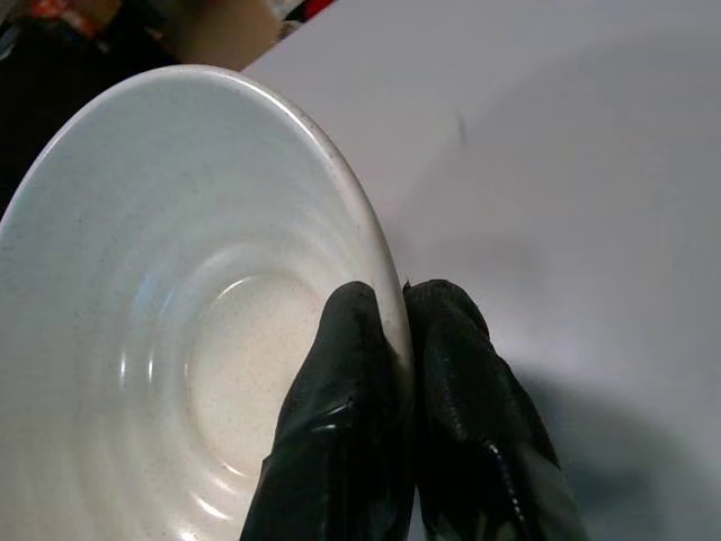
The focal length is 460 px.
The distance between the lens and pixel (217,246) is 15.0 cm.
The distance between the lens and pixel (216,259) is 15.2 cm.
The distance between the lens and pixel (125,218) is 15.3 cm.
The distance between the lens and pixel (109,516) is 14.7 cm.
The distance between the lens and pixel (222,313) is 15.3 cm.
